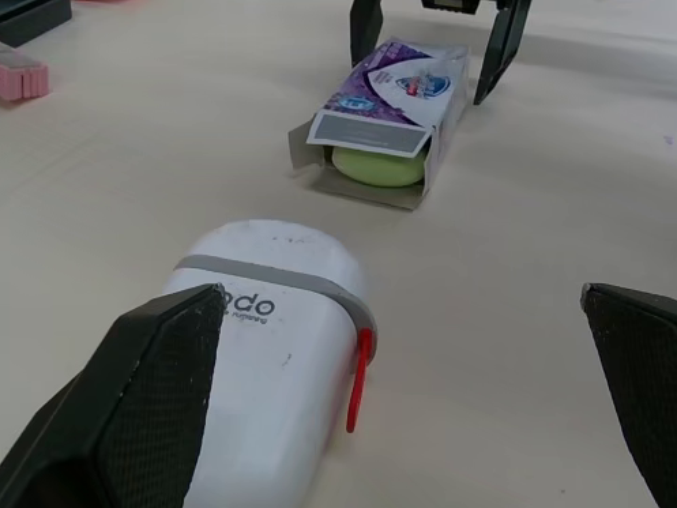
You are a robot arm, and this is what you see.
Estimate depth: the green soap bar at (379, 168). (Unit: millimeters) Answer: 273 millimeters
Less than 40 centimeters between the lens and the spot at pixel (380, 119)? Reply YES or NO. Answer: YES
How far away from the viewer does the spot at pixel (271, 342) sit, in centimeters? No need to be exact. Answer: 16 centimeters
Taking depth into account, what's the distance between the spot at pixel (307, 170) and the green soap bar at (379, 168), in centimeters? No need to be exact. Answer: 5 centimeters
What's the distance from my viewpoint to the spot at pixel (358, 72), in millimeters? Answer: 310 millimeters
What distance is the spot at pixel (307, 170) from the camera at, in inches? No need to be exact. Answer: 12 inches
